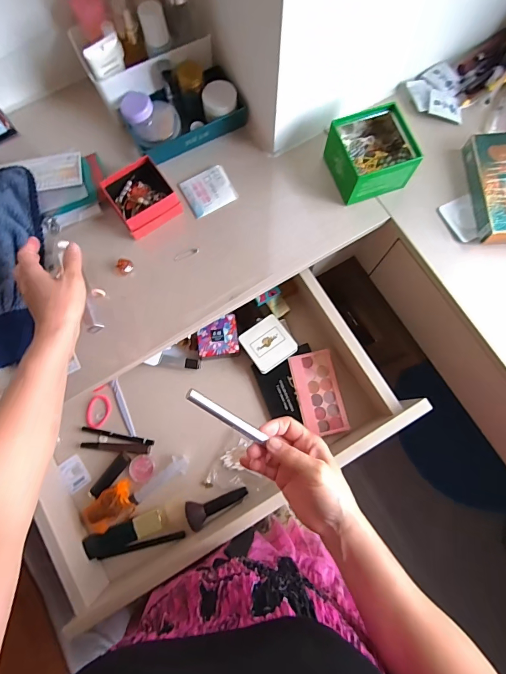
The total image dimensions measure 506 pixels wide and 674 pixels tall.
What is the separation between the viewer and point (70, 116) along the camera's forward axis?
65.4cm

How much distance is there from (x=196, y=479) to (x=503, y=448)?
52.9 centimetres

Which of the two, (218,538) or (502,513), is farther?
(502,513)

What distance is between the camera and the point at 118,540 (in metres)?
0.601

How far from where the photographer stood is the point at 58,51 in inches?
22.99

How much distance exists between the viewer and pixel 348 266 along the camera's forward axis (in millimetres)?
1055

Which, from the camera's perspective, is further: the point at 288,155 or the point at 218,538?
the point at 288,155

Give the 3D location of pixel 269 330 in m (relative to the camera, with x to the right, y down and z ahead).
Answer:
(0.028, -0.011, 0.624)

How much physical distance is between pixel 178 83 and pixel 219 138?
0.315 feet

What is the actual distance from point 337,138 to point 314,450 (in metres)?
0.441

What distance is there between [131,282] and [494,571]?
1.530 metres

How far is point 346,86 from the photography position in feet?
2.351

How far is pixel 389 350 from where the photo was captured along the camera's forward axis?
3.228 ft

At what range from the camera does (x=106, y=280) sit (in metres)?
0.551

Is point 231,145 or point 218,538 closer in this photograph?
point 218,538

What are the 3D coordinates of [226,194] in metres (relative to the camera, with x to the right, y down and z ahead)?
(-0.043, -0.228, 0.577)

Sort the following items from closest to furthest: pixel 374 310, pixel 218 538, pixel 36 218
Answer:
pixel 218 538, pixel 36 218, pixel 374 310

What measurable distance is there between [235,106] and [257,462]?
1.767ft

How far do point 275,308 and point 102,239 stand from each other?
304 millimetres

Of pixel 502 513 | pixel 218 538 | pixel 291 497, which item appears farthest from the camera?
pixel 502 513

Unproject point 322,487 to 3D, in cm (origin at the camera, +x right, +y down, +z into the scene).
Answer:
(6.5, 14.1, 34.0)

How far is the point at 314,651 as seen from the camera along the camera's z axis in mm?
247

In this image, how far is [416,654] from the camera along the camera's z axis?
1.024 feet
